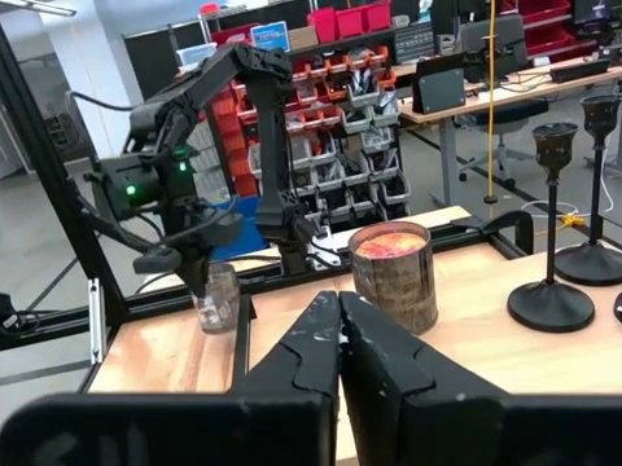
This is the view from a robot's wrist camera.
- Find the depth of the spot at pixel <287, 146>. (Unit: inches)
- 29 inches
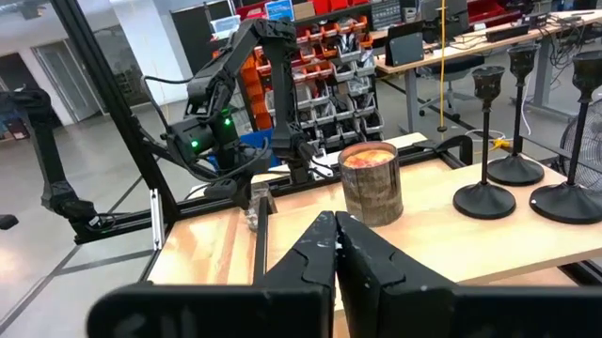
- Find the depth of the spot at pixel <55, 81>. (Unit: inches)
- 195 inches
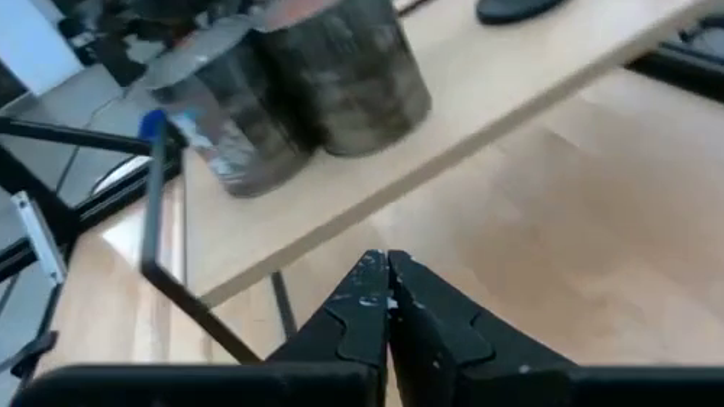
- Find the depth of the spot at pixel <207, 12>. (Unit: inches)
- 20 inches
